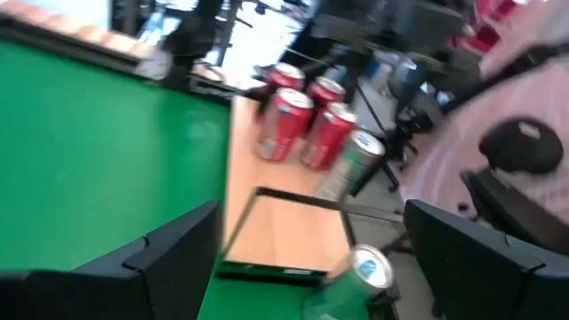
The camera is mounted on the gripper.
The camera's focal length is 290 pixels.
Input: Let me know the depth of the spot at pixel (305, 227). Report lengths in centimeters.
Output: Along the camera's viewing axis, the spot at pixel (305, 227) is 47.1 centimeters out.
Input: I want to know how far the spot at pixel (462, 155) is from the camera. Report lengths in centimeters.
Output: The camera is separated from the spot at pixel (462, 155) by 205.3 centimeters.
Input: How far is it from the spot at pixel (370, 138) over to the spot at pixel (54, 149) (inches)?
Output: The segment joining the spot at pixel (370, 138) and the spot at pixel (54, 149) has a length of 18.5 inches.
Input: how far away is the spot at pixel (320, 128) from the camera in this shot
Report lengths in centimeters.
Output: The camera sees the spot at pixel (320, 128) at a depth of 51.5 centimeters.
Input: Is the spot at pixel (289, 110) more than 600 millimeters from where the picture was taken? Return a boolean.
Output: false
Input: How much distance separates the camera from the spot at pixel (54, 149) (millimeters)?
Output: The spot at pixel (54, 149) sits 415 millimeters from the camera.
